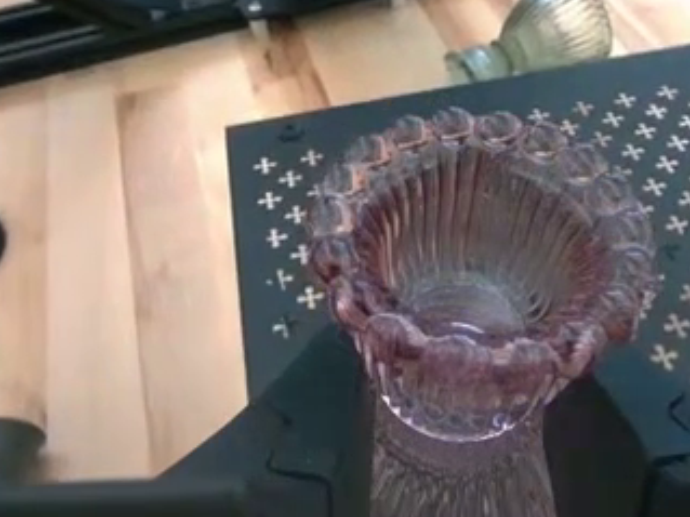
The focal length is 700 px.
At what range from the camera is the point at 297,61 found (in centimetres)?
49.3

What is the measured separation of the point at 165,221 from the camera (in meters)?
0.413

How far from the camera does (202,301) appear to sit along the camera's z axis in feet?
1.232

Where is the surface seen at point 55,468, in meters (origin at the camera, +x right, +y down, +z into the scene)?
(-0.130, 0.094, 0.329)

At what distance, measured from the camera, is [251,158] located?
241 mm

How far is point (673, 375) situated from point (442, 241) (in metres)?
0.118

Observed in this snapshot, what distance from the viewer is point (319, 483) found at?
0.059 m

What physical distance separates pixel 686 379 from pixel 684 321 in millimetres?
18

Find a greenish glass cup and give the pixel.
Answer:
(537, 24)

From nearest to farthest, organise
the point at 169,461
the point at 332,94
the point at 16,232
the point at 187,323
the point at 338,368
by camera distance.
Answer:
the point at 338,368 → the point at 169,461 → the point at 187,323 → the point at 16,232 → the point at 332,94

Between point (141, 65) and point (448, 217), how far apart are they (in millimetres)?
468

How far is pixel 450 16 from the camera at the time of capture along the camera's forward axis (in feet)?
1.671

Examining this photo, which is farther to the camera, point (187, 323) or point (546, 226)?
point (187, 323)

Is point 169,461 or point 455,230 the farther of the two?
point 169,461

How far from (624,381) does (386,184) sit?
1.44 inches

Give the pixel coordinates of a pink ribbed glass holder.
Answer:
(476, 267)

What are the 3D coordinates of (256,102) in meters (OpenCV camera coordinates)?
(-0.059, -0.105, 0.471)

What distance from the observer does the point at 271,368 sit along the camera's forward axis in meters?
0.192

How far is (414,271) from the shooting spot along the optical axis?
9.3 cm
